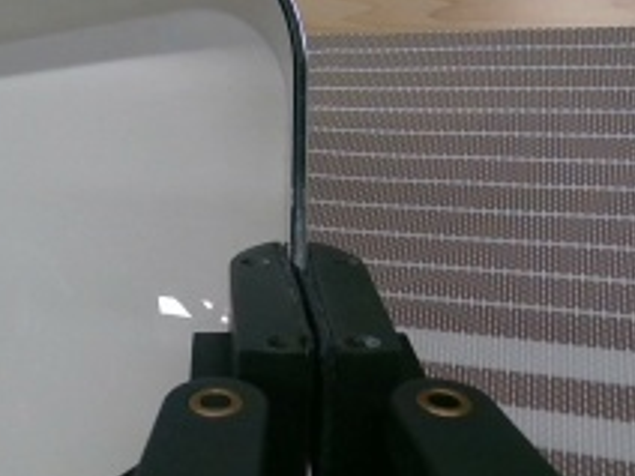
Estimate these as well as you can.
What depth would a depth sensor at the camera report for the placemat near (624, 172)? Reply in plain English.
Roughly 0.244 meters.
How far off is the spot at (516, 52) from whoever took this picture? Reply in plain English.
That's 0.289 meters.
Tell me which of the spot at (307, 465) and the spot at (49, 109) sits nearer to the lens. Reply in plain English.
The spot at (307, 465) is nearer.
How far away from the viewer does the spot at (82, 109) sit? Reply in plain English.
Approximately 0.160 meters.
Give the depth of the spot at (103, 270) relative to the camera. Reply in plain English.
About 0.148 meters.
